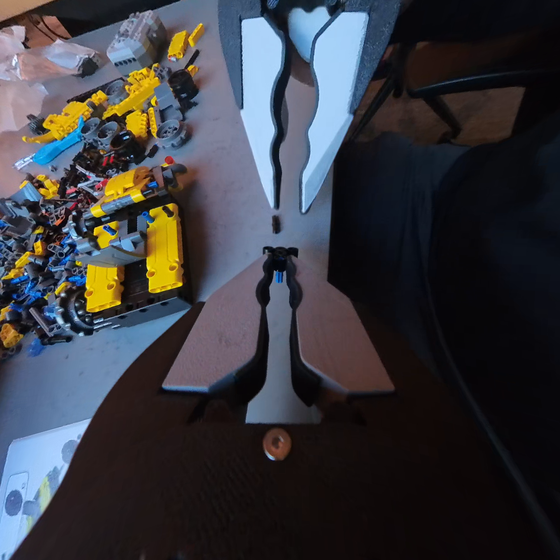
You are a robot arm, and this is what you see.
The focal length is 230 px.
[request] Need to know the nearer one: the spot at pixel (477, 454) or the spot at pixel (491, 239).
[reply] The spot at pixel (477, 454).
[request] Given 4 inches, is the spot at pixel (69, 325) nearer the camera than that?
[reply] No.
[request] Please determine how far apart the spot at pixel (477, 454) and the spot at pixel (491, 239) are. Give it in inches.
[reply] About 6 inches.
